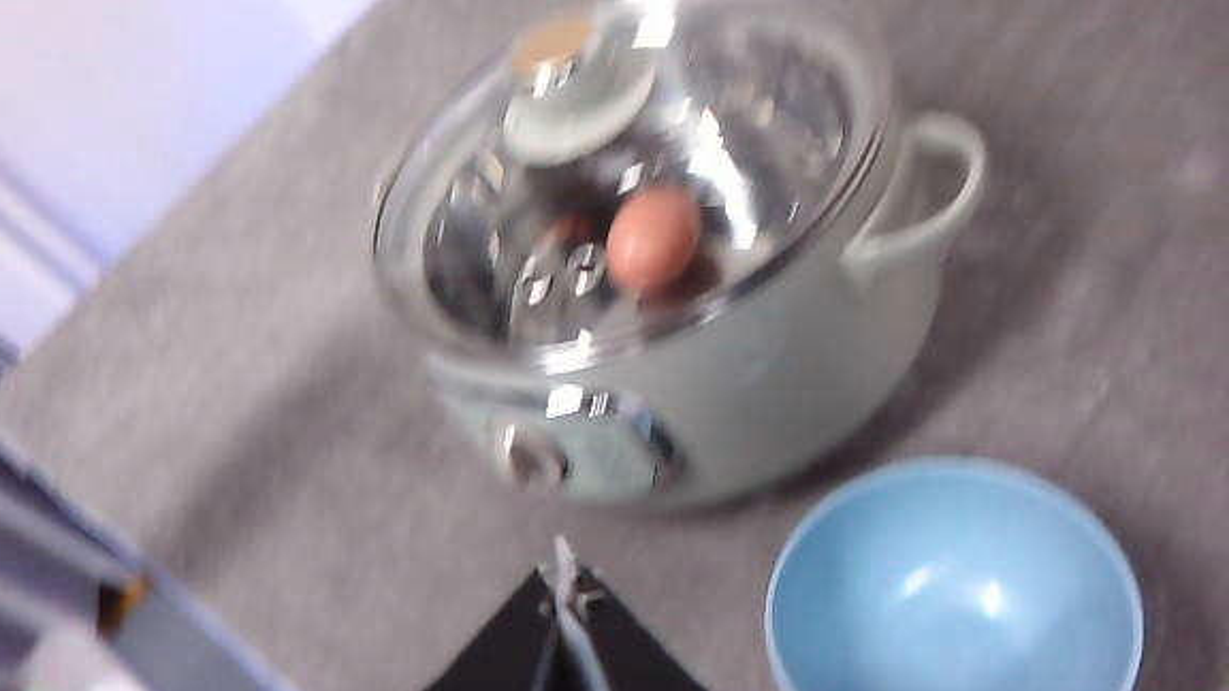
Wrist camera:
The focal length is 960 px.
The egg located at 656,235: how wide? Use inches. 1.7
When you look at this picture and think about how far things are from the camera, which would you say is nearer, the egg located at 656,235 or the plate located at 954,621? plate
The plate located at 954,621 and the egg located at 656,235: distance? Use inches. 8.3
